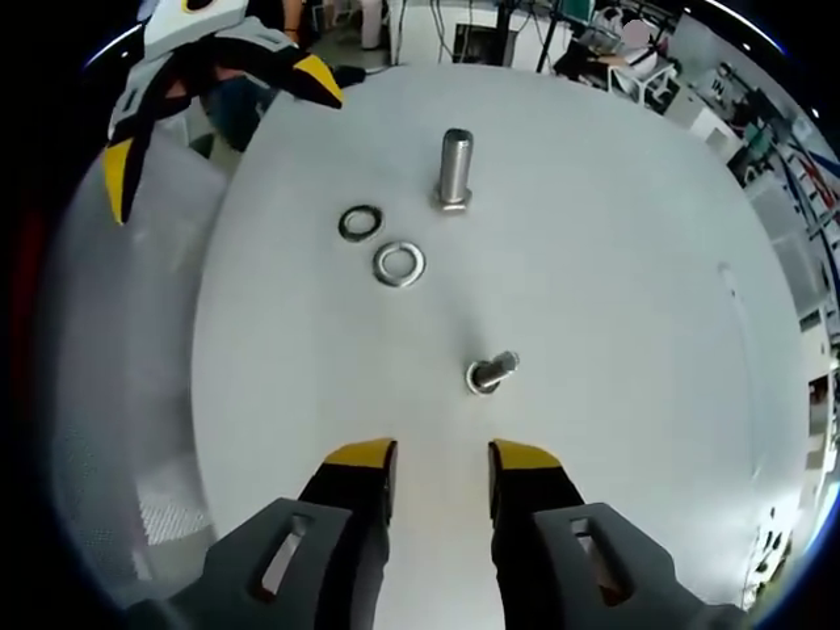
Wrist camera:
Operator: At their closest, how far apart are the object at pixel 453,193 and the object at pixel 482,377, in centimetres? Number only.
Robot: 11.0
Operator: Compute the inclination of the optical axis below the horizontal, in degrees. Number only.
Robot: 70
